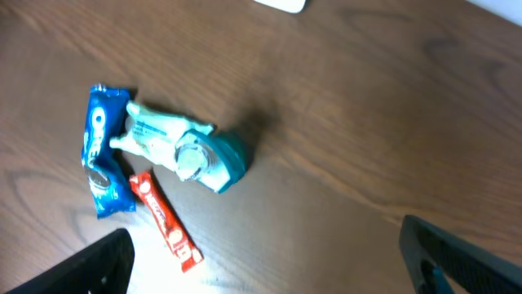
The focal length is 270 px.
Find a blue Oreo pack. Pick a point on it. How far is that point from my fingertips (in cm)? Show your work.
Where the fingertips would meet: at (258, 243), depth ~ 9.5 cm
Blue Oreo pack: at (111, 191), depth ~ 36.7 cm
Forward = object depth - fingertip depth = 36.7 - 9.5 = 27.2 cm
Right of the fingertips ~ -20.5 cm
Down from the fingertips ~ 2.9 cm
Total distance = sqrt(forward**2 + right**2 + down**2) = sqrt(27.2**2 + (-20.5)**2 + 2.9**2) = 34.2 cm
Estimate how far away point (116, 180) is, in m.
0.366
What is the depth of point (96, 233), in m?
0.391
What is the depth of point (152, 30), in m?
0.405
